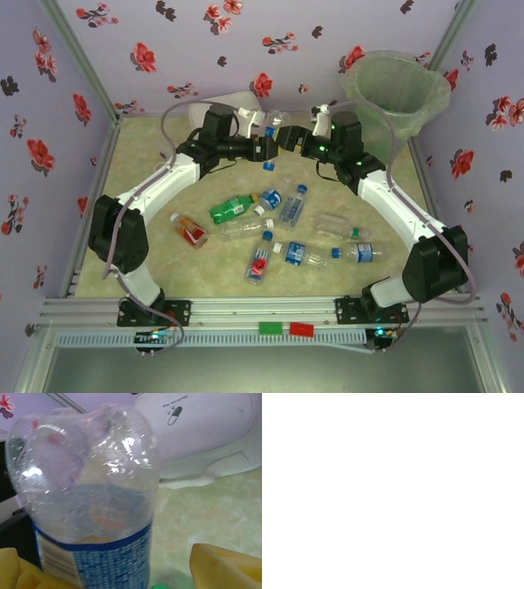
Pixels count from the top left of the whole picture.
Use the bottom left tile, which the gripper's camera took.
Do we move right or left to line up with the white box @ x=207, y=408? Right
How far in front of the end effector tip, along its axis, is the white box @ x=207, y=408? Approx. 11.4 inches
